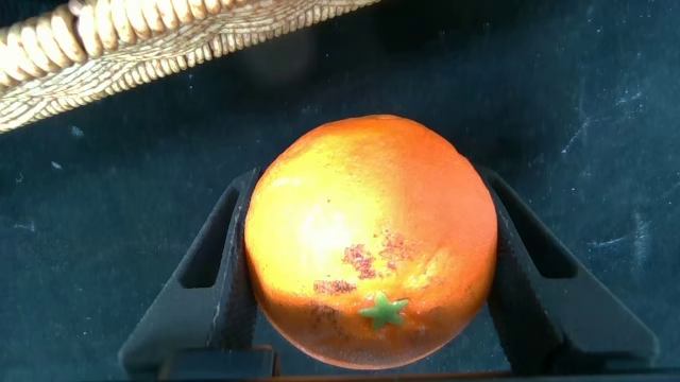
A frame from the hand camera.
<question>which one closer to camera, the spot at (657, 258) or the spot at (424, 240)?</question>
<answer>spot at (424, 240)</answer>
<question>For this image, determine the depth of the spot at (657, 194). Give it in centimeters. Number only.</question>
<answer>14.0</answer>
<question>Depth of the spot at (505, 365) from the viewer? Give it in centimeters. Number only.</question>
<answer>16.4</answer>
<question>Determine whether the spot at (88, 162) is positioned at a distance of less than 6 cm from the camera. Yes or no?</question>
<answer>no</answer>
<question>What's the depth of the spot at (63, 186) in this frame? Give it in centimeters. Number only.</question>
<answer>13.3</answer>
